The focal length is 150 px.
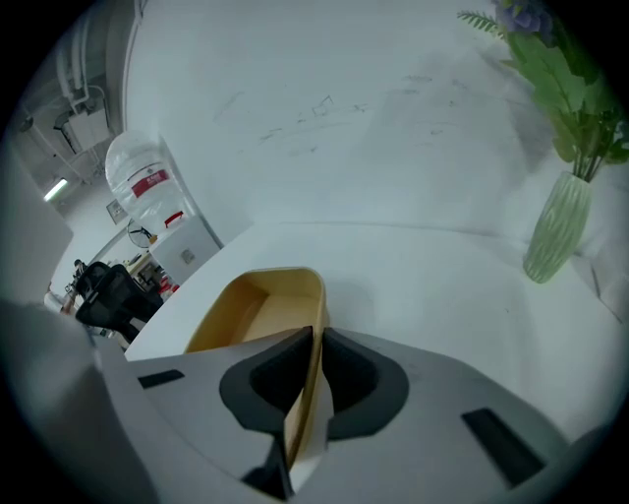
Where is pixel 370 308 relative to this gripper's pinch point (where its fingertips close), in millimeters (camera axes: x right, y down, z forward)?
(63, 5, 41)

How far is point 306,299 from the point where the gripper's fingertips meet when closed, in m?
0.053

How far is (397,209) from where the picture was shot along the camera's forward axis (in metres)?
0.221

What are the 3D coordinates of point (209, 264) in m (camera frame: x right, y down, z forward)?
(-0.271, 0.026, 0.327)

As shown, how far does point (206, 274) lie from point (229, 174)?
0.275 m

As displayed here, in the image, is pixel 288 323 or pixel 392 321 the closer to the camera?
pixel 392 321

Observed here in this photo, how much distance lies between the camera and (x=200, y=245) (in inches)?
25.76

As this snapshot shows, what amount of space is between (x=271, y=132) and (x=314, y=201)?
0.158 m

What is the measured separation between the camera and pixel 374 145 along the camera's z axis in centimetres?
17.6

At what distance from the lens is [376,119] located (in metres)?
0.151

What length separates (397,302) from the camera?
142 millimetres

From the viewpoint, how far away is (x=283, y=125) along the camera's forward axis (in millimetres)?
210

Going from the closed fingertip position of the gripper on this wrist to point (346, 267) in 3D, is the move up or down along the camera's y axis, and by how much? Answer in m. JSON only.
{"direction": "up", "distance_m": 0.035}

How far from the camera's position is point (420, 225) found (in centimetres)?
21.7

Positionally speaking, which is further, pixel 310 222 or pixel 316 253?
pixel 310 222

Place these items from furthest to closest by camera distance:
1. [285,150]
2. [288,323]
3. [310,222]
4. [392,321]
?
[310,222]
[285,150]
[288,323]
[392,321]

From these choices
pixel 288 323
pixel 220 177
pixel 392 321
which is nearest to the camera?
pixel 392 321

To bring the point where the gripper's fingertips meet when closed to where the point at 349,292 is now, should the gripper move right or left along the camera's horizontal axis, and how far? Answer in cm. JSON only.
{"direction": "right", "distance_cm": 4.5}

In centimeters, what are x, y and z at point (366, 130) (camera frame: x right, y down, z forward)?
(6.8, -17.3, 16.8)

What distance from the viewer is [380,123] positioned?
15.3 cm

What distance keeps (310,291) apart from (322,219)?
7.52 inches

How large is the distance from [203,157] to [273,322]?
1.737ft

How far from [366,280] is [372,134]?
7.86 inches

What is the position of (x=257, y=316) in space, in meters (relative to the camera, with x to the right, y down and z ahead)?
(-0.070, 0.073, 0.159)

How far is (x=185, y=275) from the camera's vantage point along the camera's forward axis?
1.942ft

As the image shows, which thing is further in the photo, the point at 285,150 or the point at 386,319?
the point at 285,150

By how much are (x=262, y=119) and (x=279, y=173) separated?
113 millimetres
